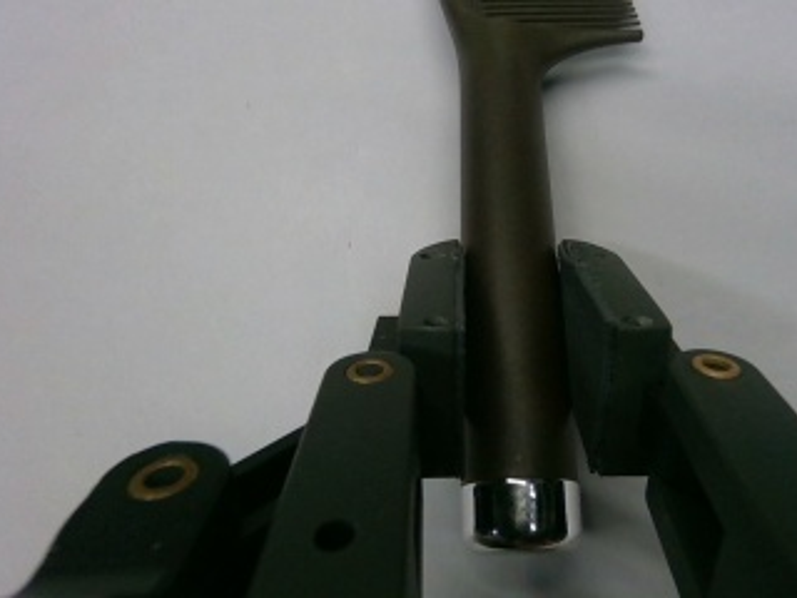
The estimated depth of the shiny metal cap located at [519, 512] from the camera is 7 cm.
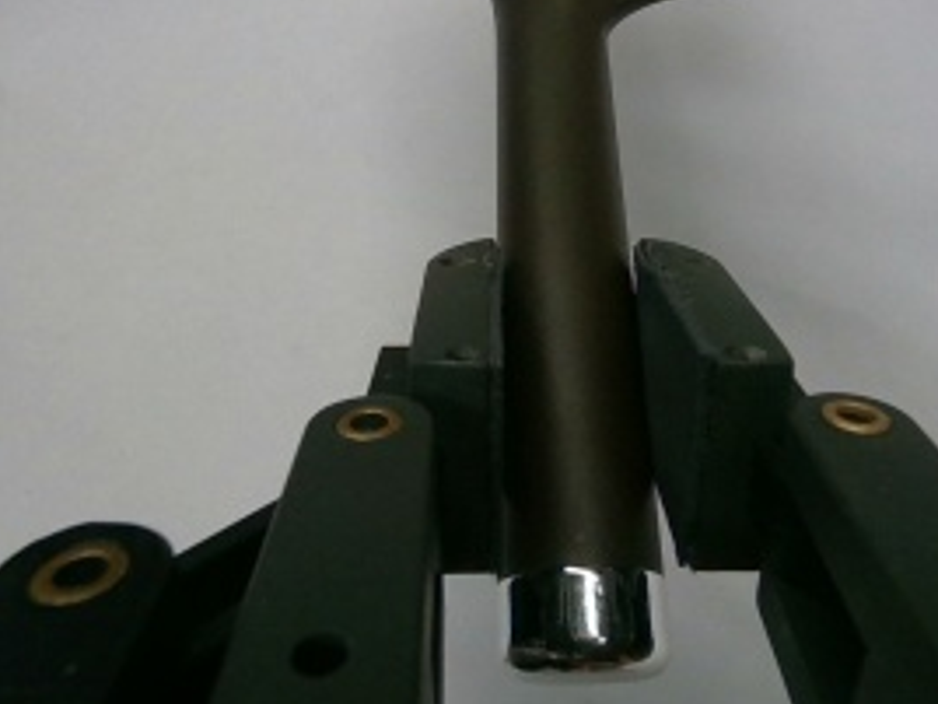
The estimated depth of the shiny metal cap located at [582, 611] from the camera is 7 cm.
